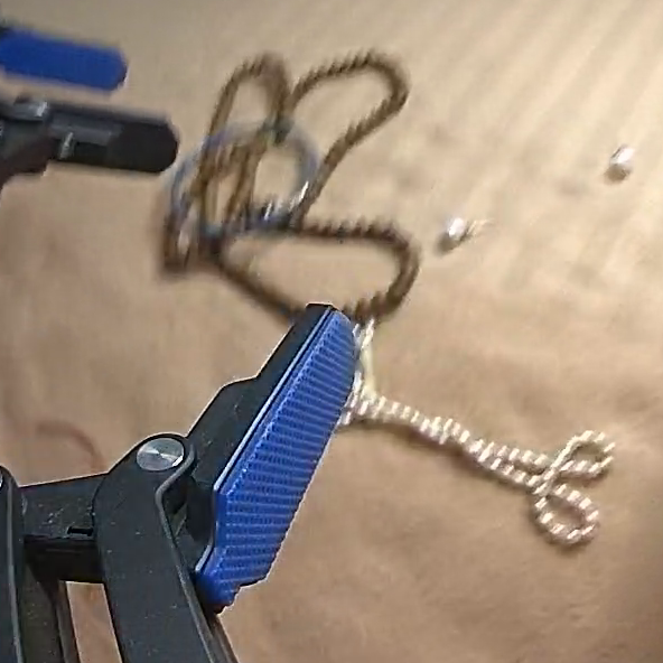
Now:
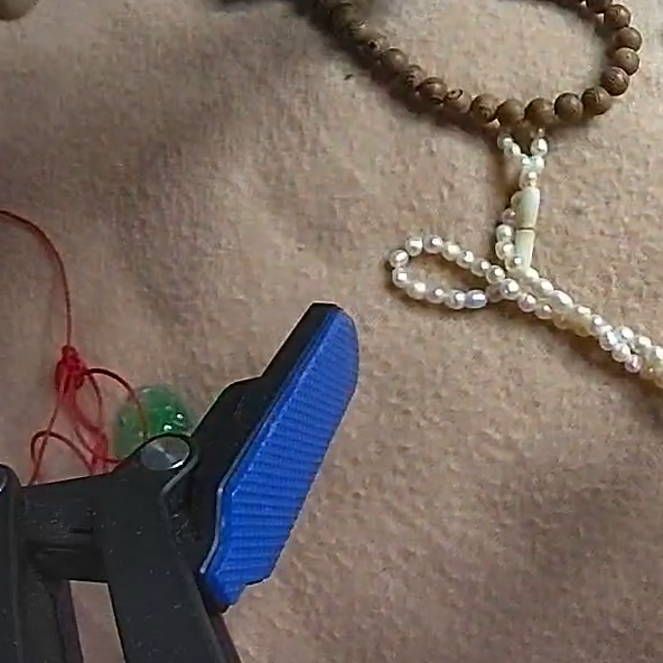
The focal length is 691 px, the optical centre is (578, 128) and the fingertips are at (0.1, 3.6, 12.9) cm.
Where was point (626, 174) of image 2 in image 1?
[423, 330]
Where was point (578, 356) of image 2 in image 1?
[411, 441]
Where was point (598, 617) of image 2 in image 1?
[459, 603]
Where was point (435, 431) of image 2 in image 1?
[335, 502]
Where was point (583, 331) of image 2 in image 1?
[411, 426]
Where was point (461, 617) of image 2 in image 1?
[373, 618]
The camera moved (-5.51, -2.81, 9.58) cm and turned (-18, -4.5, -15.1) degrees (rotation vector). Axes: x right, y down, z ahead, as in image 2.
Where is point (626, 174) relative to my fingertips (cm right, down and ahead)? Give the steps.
Same point in image 1: (423, 330)
Lens distortion: too large to triangulate
Estimated depth: about 15.5 cm
Right of the camera = (x - centre x) * depth / focal length = (626 - 578) * 15.5 / 691 = 1.1 cm
Down from the camera = (y - centre y) * depth / focal length = (174 - 128) * 15.5 / 691 = 1.0 cm
From the fingertips = (right, down, depth) - fingertips = (1.1, 1.0, 15.5) - (0.1, 3.6, 12.9) = (1.0, -2.6, 2.6) cm
Between the fingers? no
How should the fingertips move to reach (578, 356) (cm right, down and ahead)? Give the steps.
Same point in image 1: (411, 441)
Lens distortion: too large to triangulate
Estimated depth: about 13.9 cm
Right of the camera: about 0.0 cm
Down from the camera: about 4.8 cm
From the fingertips = (right, down, depth) - fingertips = (0.0, 4.8, 13.9) - (0.1, 3.6, 12.9) = (-0.1, 1.2, 1.0) cm
Between the fingers? maybe
